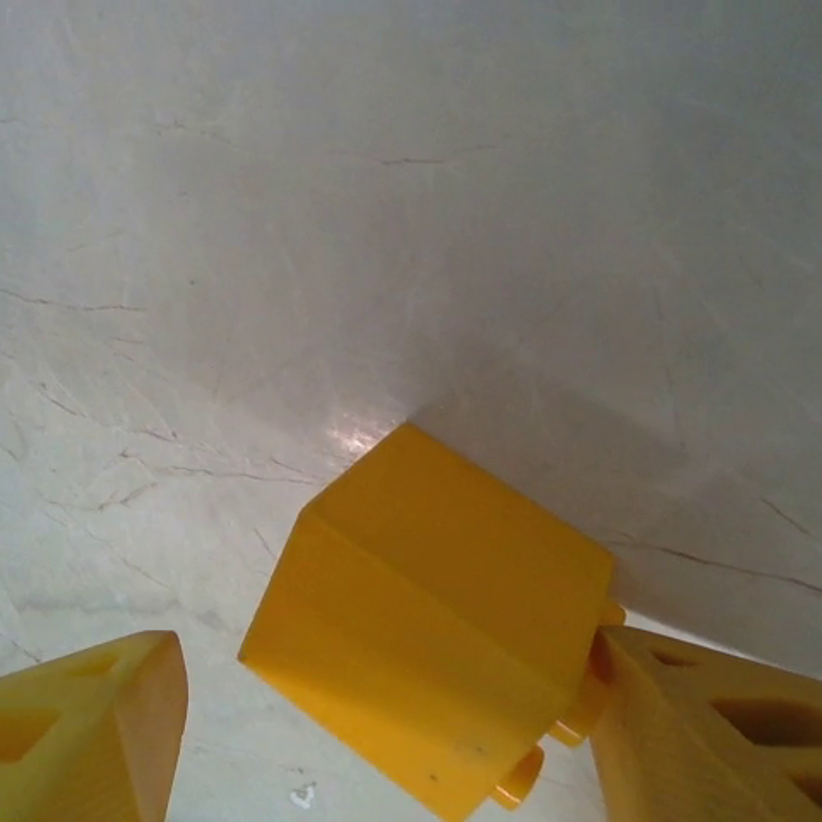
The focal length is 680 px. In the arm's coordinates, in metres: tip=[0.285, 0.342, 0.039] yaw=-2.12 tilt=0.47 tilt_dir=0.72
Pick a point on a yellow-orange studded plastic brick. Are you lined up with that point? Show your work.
Yellow-orange studded plastic brick: pixel (434, 608)
Spot straight below the gripper: (381, 666)
Offset right in the image ~ 0.010 m
Offset up in the image ~ 0.014 m
Image right, in the arm's axes = (cos(yaw), sin(yaw)) = (cos(-2.12), sin(-2.12)) = (-0.522, -0.853)
Image up, in the arm's axes = (-sin(yaw), cos(yaw)) = (0.853, -0.522)
Move = offset right * image right + offset up * image up = 0.010 * (-0.522, -0.853) + 0.014 * (0.853, -0.522) = (0.007, -0.016) m
New position = tip + move = (0.285, 0.342) + (0.007, -0.016) = (0.292, 0.326) m
Distance to move = sqrt(0.007**2 + (-0.016)**2) = 0.017 m
Lined up (within 0.02 m)? 0.017 < 0.02, so yes
